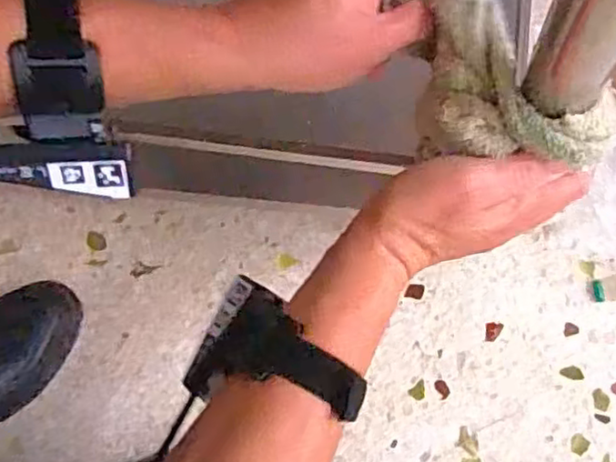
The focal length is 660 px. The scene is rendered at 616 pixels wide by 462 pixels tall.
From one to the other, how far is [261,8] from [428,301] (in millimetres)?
372

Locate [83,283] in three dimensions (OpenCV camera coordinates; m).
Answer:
(-0.211, 0.051, 0.676)

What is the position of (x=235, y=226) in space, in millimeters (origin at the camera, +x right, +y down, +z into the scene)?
(-69, -4, 669)

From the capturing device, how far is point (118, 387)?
64.8 centimetres

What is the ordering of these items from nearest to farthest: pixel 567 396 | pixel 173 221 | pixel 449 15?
1. pixel 449 15
2. pixel 567 396
3. pixel 173 221

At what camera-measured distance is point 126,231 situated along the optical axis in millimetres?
682

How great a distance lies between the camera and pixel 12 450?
0.64 meters

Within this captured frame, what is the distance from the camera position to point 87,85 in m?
0.33

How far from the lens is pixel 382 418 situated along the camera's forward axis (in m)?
0.61

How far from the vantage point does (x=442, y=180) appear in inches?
13.11

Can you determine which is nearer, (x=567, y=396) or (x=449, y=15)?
(x=449, y=15)

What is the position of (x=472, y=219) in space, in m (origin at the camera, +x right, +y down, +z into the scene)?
(0.085, -0.006, 0.334)

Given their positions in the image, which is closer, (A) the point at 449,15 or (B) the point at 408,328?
(A) the point at 449,15

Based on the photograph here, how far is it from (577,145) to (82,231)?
1.679ft

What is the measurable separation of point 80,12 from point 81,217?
1.328 ft

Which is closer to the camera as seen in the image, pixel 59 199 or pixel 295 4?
pixel 295 4

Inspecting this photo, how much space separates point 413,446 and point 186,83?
408 millimetres

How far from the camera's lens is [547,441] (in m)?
0.59

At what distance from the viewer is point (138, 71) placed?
32.9cm

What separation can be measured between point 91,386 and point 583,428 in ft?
1.51

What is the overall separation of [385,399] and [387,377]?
0.02 meters

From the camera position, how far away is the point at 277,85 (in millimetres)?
353

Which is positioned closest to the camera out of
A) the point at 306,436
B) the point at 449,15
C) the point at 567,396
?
the point at 306,436
